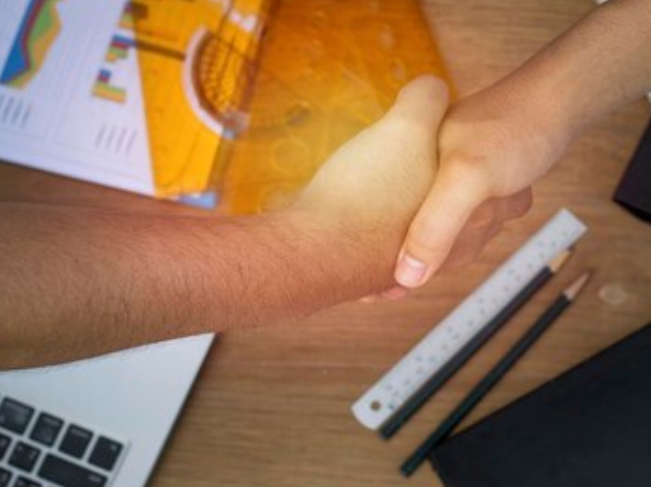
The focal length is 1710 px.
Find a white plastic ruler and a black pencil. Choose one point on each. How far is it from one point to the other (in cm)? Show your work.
White plastic ruler: pixel (467, 320), depth: about 93.3 cm
Black pencil: pixel (495, 374), depth: about 92.5 cm
Offset in the image plane: about 3.2 cm
Depth offset = 93.3 - 92.5 = 0.8 cm
Straight-line distance = sqrt(offset in the image plane^2 + depth offset^2) = sqrt(3.2^2 + 0.8^2) = 3.3 cm
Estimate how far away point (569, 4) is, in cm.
97.0
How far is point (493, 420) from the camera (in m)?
0.91
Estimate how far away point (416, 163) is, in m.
0.91
